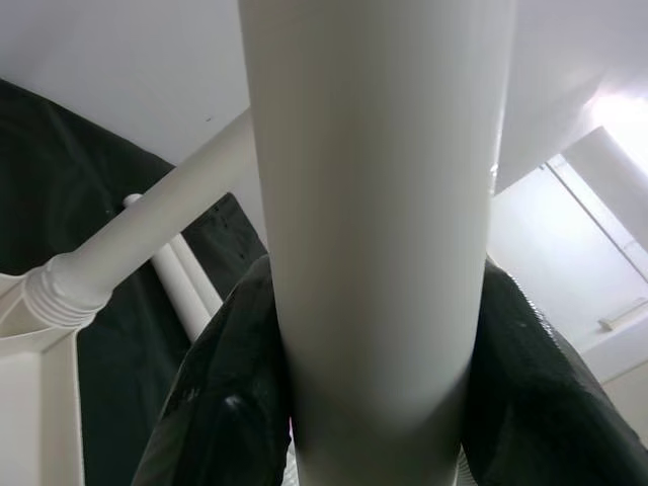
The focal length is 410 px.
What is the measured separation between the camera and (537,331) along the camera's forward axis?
60 millimetres

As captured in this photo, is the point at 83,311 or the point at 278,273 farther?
the point at 83,311

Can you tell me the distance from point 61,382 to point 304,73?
34.4 centimetres

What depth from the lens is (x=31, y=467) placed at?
27.1 cm

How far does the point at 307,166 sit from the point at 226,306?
0.101 feet

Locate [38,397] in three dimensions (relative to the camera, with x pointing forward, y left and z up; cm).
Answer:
(29.4, 20.6, -11.3)

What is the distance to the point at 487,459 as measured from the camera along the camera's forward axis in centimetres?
6.1

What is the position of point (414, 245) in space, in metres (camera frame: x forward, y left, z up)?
(0.054, -0.012, -0.001)

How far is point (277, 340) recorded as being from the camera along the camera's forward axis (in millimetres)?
65

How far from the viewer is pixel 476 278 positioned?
0.196 feet

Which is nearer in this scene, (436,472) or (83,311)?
(436,472)

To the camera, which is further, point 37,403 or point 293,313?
point 37,403

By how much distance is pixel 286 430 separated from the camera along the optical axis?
6.7 cm

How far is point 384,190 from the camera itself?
52 mm

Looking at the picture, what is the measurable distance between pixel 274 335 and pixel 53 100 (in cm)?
57.6

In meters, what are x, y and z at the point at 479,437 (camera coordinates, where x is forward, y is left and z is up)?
(0.062, -0.023, -0.030)

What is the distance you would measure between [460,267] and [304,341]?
25 mm

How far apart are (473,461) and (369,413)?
0.069ft

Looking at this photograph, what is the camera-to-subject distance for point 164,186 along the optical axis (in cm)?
29.0

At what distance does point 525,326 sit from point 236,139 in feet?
0.832

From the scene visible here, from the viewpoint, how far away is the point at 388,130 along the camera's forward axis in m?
0.051
